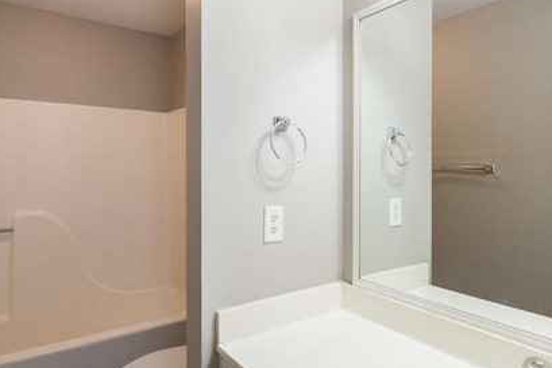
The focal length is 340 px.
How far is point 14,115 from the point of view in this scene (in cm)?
216

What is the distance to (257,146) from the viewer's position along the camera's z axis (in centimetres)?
117

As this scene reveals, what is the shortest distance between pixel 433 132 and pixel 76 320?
263 cm

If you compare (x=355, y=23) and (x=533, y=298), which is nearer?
(x=533, y=298)

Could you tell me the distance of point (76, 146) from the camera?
2404 millimetres

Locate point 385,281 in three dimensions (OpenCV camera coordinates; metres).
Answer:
(0.41, 0.37, 1.34)

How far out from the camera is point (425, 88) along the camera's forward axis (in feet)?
4.13

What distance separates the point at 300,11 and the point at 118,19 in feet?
6.09

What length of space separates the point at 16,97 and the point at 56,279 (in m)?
1.31

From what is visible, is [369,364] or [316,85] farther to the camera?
[316,85]

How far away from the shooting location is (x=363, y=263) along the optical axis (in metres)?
1.40

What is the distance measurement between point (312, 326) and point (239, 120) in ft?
2.56

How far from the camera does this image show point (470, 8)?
1.10m

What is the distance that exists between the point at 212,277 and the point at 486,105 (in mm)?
1036

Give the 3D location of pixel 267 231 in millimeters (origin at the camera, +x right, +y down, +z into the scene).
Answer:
(-34, 164, 1200)

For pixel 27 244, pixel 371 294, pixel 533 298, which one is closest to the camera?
pixel 533 298

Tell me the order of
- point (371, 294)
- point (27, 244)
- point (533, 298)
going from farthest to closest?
point (27, 244) → point (371, 294) → point (533, 298)

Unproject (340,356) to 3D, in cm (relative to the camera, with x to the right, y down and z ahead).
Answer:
(19, 51, 104)

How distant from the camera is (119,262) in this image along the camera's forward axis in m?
2.60

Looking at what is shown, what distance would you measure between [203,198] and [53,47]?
6.97ft

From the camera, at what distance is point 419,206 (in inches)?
51.7

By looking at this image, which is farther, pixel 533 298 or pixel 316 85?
pixel 316 85

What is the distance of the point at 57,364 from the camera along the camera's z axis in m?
1.79
